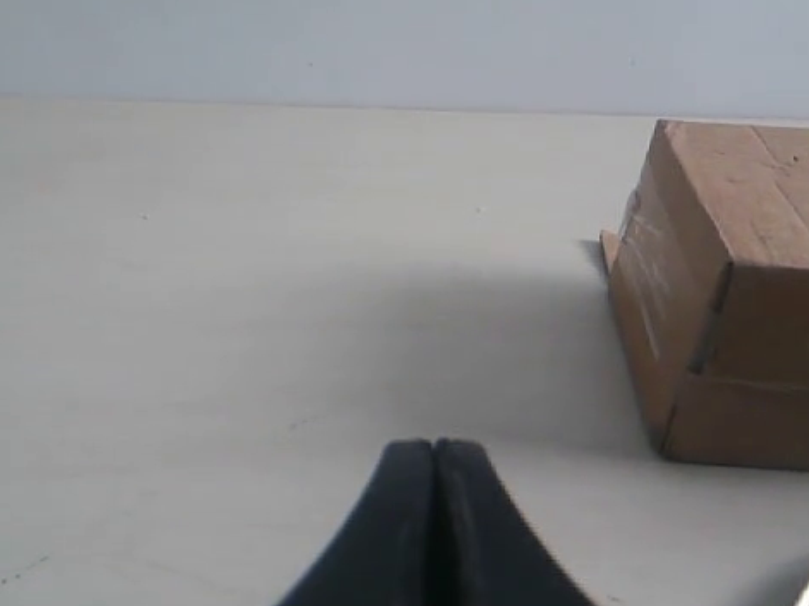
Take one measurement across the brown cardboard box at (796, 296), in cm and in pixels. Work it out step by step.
Actual span ~ 16.3 cm
Opposite edges: (787, 468), (806, 129)
Span in the image = sqrt((806 - 787)**2 + (468 - 129)**2) = 340 px
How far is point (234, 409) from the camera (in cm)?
38.2
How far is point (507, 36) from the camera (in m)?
0.649
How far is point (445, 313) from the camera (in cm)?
45.2
